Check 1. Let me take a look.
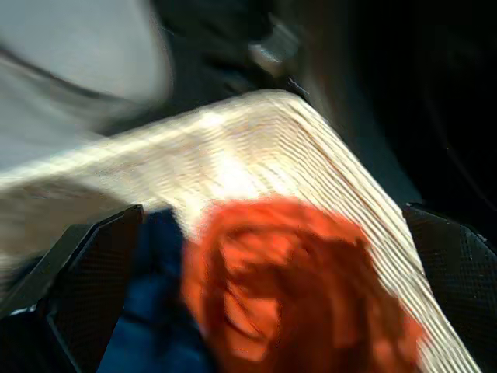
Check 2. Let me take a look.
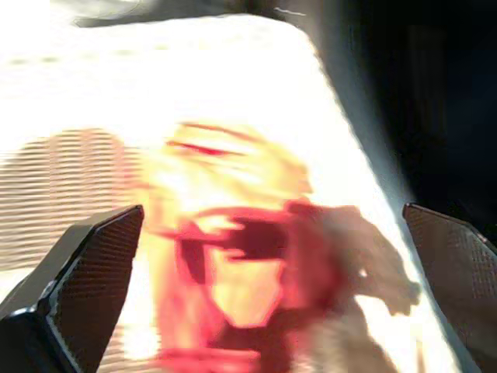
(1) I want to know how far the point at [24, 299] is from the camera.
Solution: Around 5.4 cm.
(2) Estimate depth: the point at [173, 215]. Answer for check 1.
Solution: Around 23.6 cm.
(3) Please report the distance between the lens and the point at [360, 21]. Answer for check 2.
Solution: Around 16.5 cm.
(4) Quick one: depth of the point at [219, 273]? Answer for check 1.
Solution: Around 20.4 cm.
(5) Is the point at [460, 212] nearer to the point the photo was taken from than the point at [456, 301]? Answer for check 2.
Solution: No.
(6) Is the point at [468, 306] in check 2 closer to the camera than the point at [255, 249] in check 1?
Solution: Yes.
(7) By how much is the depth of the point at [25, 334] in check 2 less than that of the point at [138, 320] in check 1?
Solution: 15.3 cm.
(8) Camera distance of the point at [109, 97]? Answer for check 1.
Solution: Around 22.1 cm.
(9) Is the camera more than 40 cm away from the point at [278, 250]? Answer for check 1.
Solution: No.
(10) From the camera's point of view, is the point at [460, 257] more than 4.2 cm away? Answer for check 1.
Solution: Yes.
